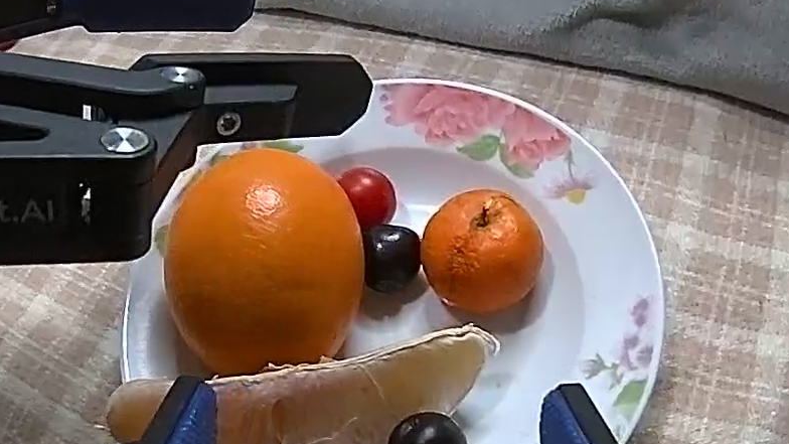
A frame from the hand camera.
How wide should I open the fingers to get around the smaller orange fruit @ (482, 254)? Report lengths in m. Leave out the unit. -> 0.039
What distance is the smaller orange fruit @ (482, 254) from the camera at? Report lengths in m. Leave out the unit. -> 0.189
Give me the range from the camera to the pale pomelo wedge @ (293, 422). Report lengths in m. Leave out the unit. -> 0.165
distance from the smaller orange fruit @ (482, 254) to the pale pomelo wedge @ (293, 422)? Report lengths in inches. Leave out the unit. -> 3.0
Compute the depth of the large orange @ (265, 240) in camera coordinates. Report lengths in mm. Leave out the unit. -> 168
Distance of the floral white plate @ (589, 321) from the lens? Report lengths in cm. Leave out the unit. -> 18.7
